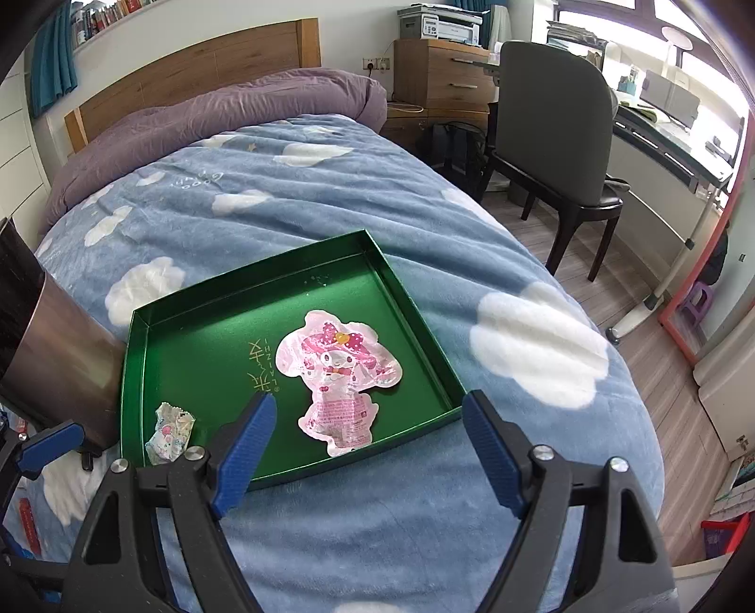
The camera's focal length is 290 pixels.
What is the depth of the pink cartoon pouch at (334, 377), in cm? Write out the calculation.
Physical span: about 9.3 cm
Edges: (288, 334), (375, 415)
Span in the image = sqrt((375 - 288)^2 + (415 - 334)^2) = 119 px
Distance from the camera = focal length * physical span / span in the image = 290 * 9.3 / 119 = 22.7 cm
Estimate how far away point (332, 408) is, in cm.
21.4
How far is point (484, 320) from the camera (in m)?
0.268
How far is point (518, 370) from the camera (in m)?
0.234
